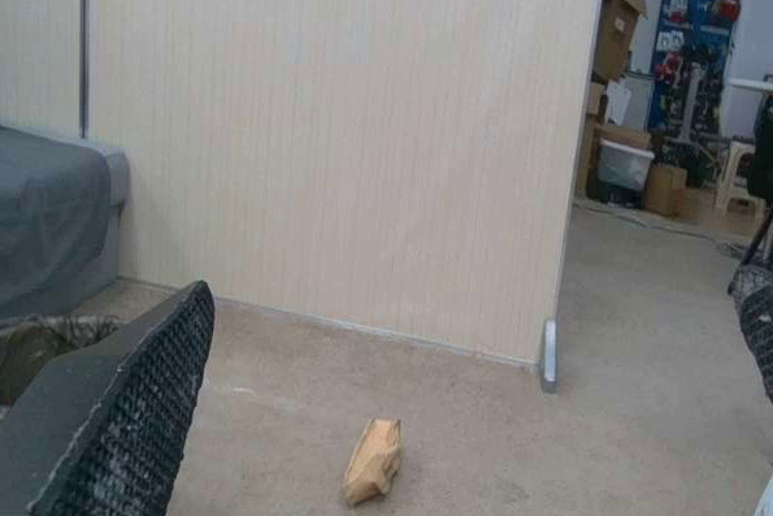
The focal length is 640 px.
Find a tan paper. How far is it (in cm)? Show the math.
Pixel: (373, 460)
Endpoints: (358, 504), (392, 420)
Span in the image = √((392 - 358)² + (504 - 420)²) = 91 px
Physical span ≈ 16.4 cm
Distance from the camera = focal length · physical span / span in the image = 640 · 16.4 / 91 = 115.3 cm
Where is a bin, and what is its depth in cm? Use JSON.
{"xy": [4, 372], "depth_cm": 78.3}
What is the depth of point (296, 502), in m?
1.08
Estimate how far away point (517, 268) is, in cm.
169.5
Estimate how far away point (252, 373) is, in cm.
144.1
